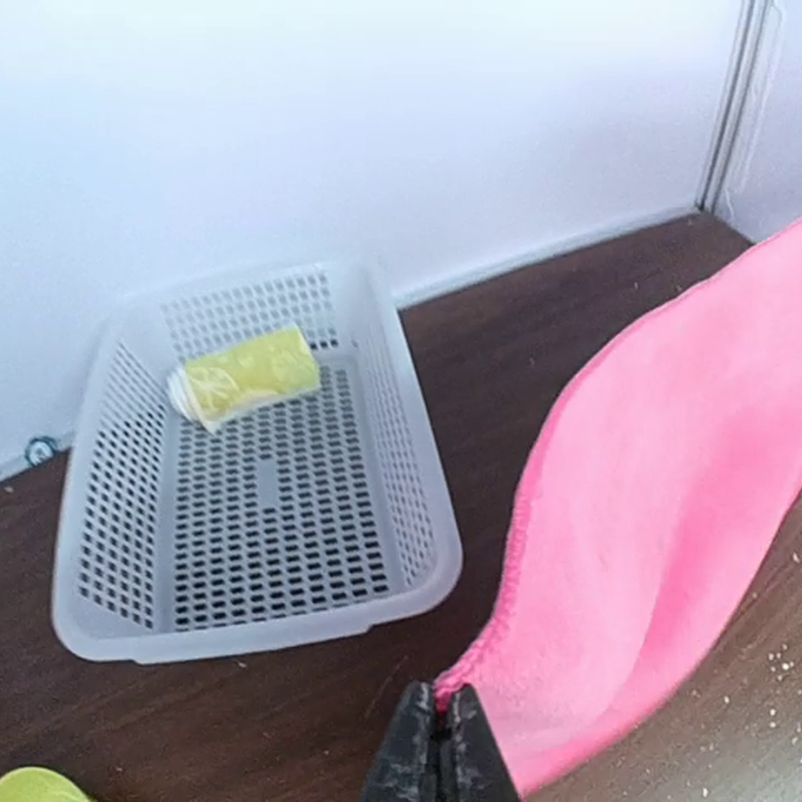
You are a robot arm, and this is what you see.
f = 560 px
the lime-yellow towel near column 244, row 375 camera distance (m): 0.48
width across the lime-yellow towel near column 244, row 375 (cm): 6
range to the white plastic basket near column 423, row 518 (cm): 35
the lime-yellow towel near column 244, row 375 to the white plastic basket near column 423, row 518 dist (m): 0.23
